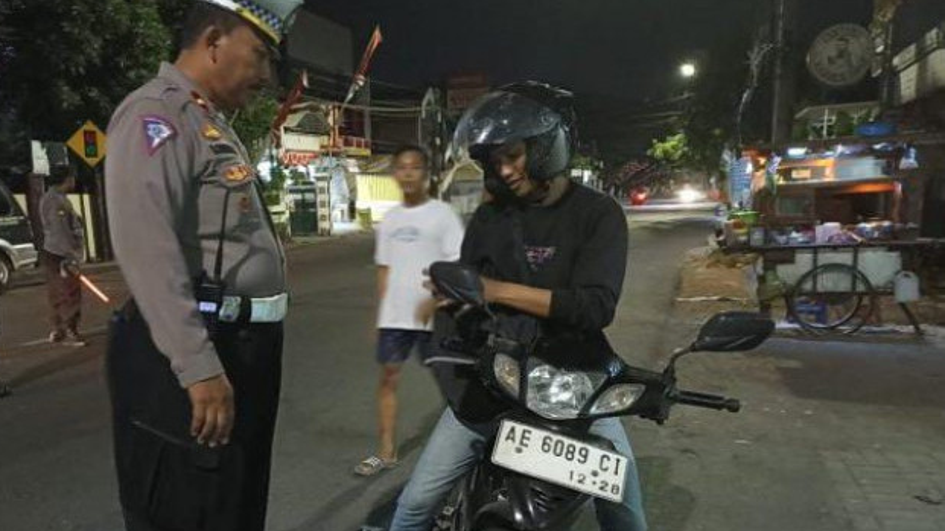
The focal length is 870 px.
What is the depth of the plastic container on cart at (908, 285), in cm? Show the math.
Opposite edges: (906, 270), (906, 303)
Physical span ≈ 32.1 cm
Span in the image = 303 - 270 = 33 px
Distance from the camera = focal length · physical span / span in the image = 870 · 32.1 / 33 = 846.3 cm
